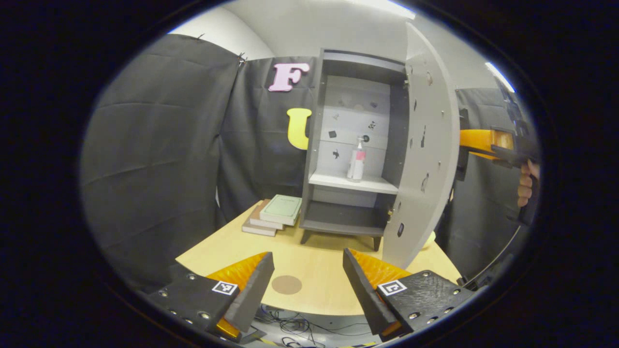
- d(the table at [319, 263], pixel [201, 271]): 472 mm
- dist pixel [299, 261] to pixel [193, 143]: 998 mm
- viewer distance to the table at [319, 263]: 532 mm
